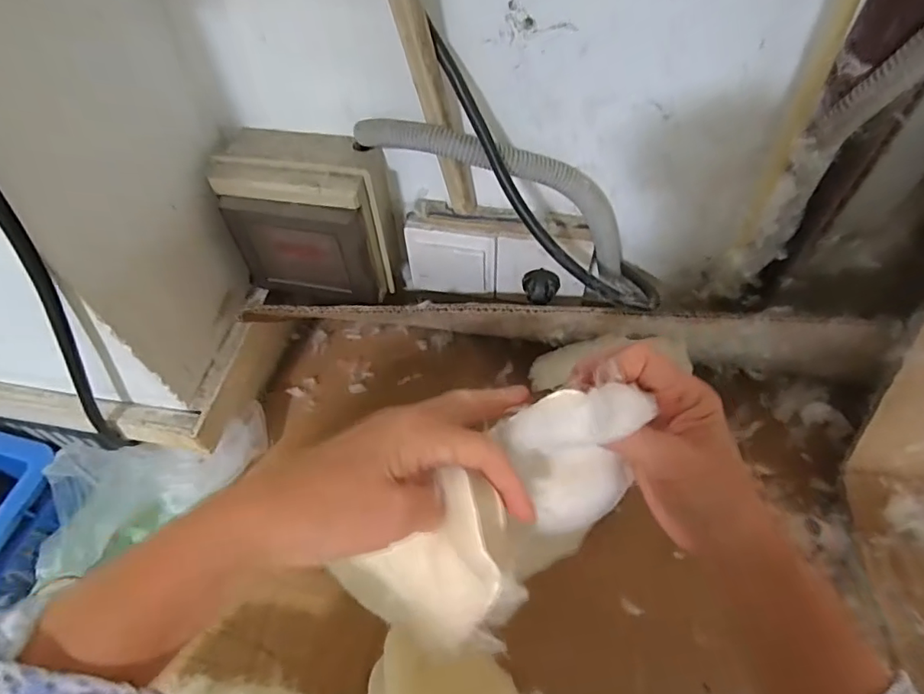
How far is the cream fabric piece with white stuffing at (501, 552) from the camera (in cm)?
28.4
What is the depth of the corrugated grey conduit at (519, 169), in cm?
43.7
